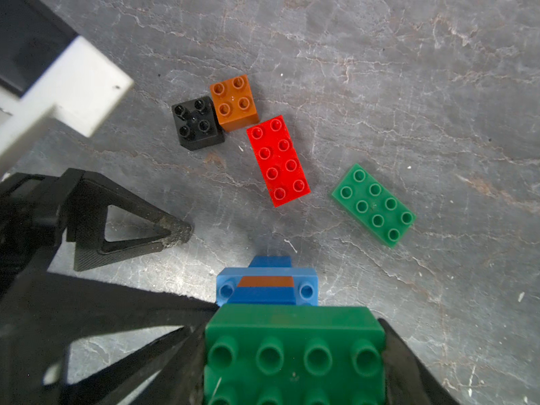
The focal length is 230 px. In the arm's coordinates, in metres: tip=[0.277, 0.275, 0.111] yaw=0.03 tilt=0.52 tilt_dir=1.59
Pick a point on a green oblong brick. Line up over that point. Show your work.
Green oblong brick: pixel (292, 321)
Going straight down, the gripper lands at: (294, 331)
Offset right in the picture ≈ -0.002 m
Offset up in the picture ≈ 0.009 m
Picture right, in the arm's axes = (cos(yaw), sin(yaw)) = (cos(0.03), sin(0.03)) = (1.000, 0.030)
Picture up, in the arm's axes = (-sin(yaw), cos(yaw)) = (-0.030, 1.000)
Move = offset right * picture right + offset up * picture up = -0.002 * (1.000, 0.030) + 0.009 * (-0.030, 1.000) = (-0.002, 0.009) m
New position = tip + move = (0.277, 0.275) + (-0.002, 0.009) = (0.275, 0.284) m
Length of the move = sqrt((-0.002)^2 + 0.009^2) = 0.009 m
Already lined up (within 0.02 m)? 0.009 < 0.02, so yes
